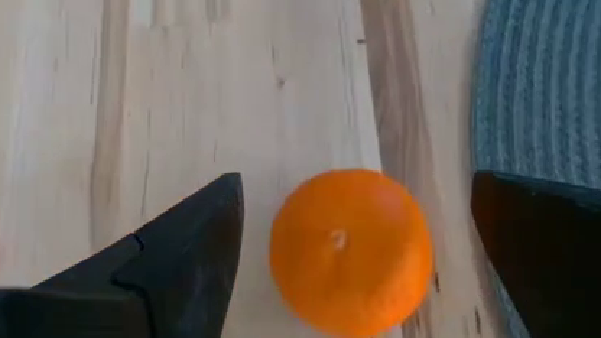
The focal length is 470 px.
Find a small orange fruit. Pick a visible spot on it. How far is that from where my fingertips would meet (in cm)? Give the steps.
Where the fingertips would meet: at (363, 190), depth ≈ 10.9 cm
Small orange fruit: at (350, 252), depth ≈ 11.4 cm
Ahead = object depth - fingertip depth = 11.4 - 10.9 = 0.5 cm
Right of the fingertips ≈ -0.3 cm
Down from the fingertips ≈ 1.6 cm
Distance = sqrt(ahead^2 + right^2 + down^2) = sqrt(0.5^2 + (-0.3)^2 + 1.6^2) = 1.7 cm
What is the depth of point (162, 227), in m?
0.075
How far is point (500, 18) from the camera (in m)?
0.163
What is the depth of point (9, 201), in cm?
16.1
